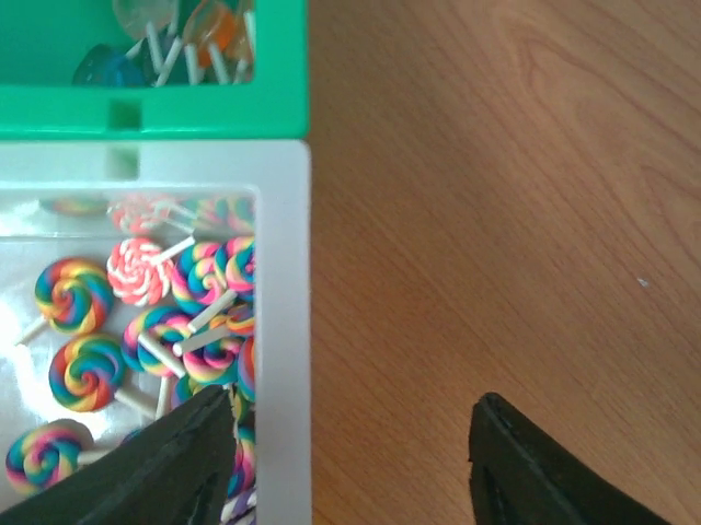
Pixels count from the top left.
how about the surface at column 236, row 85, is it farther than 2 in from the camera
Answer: yep
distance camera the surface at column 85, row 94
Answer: About 0.082 m.
